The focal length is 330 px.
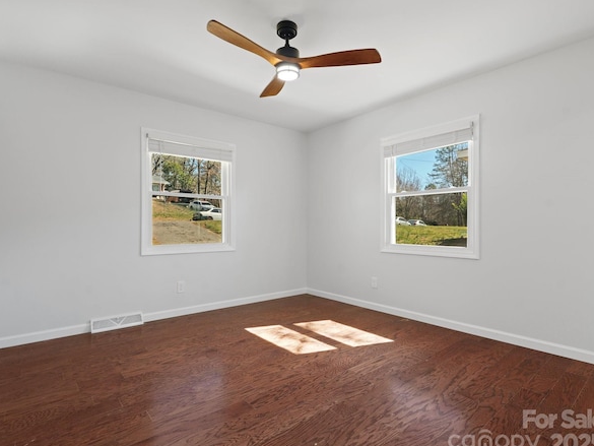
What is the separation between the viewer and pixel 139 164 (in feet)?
12.2

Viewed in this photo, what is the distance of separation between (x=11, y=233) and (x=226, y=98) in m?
2.49

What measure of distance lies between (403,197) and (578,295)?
195 centimetres

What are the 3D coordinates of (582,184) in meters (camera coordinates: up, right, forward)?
(0.31, 2.29, 2.61)

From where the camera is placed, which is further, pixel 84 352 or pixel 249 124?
pixel 249 124

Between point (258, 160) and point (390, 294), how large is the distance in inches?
101

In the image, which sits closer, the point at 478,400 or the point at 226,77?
the point at 478,400

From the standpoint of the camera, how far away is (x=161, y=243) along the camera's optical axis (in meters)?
3.99

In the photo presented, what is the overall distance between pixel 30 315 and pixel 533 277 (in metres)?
4.59

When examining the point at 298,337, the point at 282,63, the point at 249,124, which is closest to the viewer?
the point at 282,63

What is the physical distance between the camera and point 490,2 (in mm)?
2191

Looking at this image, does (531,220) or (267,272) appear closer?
(531,220)

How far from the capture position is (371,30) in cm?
253

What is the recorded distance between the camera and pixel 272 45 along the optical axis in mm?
2726

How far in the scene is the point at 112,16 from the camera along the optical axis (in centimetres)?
239

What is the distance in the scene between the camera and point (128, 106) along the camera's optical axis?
3653 mm

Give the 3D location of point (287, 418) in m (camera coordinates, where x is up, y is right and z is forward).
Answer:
(-1.11, -0.05, 1.86)

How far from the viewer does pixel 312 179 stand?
17.2 ft

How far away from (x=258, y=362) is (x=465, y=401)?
1.49m

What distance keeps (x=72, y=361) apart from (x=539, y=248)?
158 inches

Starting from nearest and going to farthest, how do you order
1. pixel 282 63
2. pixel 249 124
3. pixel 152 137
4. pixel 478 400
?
pixel 478 400
pixel 282 63
pixel 152 137
pixel 249 124

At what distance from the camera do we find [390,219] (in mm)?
4145

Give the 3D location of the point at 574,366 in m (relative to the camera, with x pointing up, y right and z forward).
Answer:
(-1.10, 2.13, 2.48)
